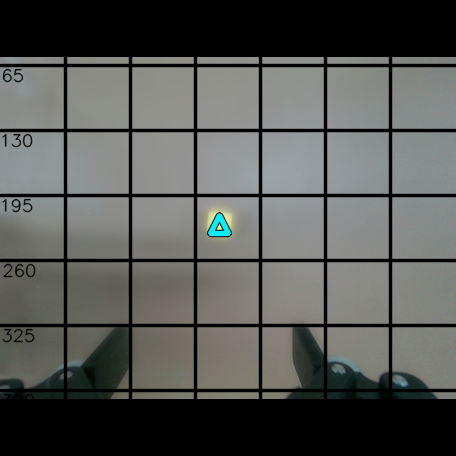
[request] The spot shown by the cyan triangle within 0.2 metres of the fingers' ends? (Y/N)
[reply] N.
